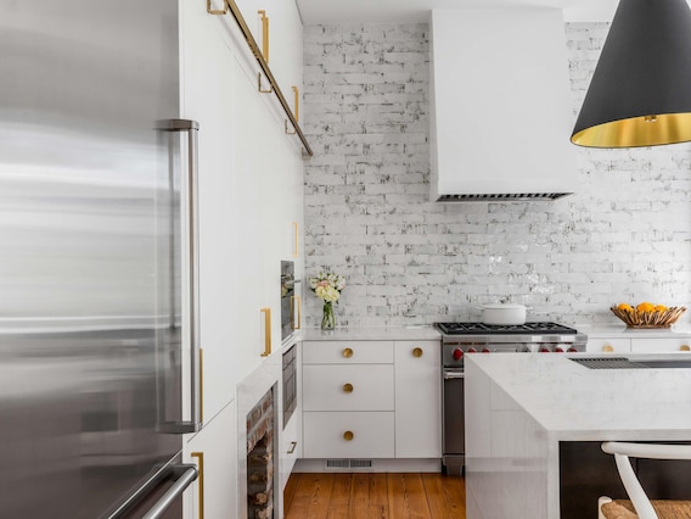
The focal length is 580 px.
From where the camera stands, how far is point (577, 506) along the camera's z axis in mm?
1593

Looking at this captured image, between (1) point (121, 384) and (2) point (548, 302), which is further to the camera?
(2) point (548, 302)

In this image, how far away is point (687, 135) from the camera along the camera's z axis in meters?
2.04

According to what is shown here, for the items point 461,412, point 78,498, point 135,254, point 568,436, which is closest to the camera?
point 78,498

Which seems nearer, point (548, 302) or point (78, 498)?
point (78, 498)

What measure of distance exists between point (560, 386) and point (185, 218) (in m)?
1.23

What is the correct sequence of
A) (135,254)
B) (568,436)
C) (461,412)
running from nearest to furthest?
(135,254)
(568,436)
(461,412)

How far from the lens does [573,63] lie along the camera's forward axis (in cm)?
408

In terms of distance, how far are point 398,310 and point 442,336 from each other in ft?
2.07

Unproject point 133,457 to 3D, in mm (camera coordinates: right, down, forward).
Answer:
(-358, 334, 991)

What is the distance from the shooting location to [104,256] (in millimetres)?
873

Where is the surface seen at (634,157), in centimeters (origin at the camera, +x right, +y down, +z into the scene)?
(205, -72, 407)

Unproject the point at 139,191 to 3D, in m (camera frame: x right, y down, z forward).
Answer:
(-0.36, -0.12, 1.02)

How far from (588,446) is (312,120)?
121 inches

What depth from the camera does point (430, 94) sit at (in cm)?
400

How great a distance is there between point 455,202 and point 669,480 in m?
2.63

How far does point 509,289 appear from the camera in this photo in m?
4.08

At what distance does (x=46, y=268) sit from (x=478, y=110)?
131 inches

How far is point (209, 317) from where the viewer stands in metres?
1.55

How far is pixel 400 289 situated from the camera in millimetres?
4092

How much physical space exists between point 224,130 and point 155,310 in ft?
2.73

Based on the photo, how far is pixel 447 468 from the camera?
139 inches

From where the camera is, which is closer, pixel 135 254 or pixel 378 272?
pixel 135 254
